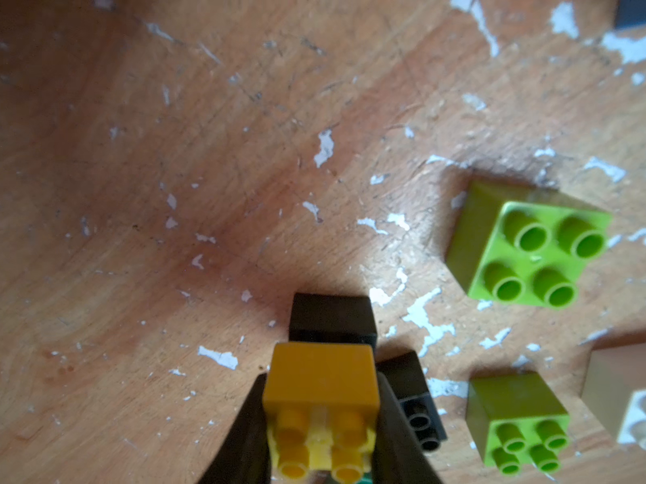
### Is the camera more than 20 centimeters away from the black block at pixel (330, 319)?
no

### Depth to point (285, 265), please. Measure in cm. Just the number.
10.3

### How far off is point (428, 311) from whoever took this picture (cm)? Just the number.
11.2

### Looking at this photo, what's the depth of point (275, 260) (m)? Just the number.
0.102

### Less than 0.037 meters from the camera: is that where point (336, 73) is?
no

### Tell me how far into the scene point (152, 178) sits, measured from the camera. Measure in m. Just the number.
0.089

